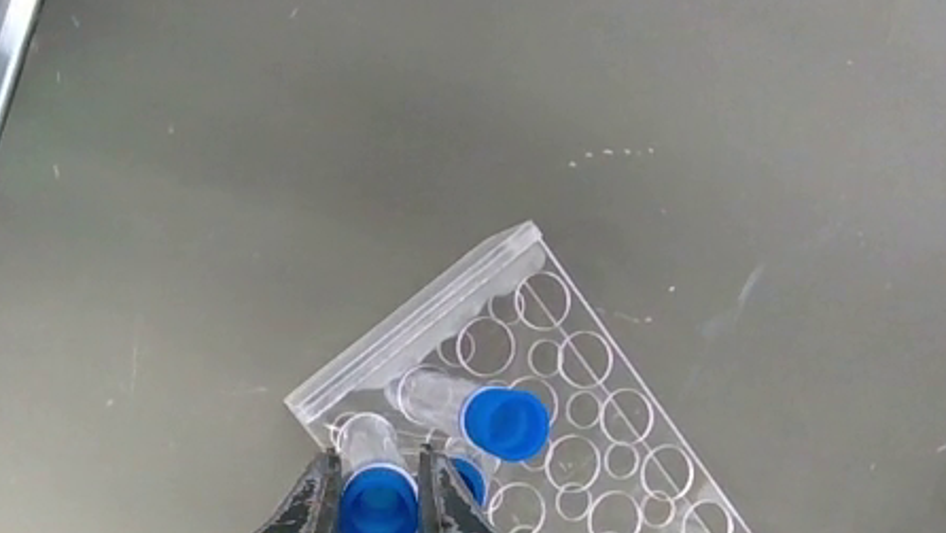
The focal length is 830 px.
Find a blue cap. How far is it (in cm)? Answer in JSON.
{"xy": [505, 421], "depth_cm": 15.1}
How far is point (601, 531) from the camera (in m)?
0.242
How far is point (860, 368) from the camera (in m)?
0.268
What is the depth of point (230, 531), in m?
0.225
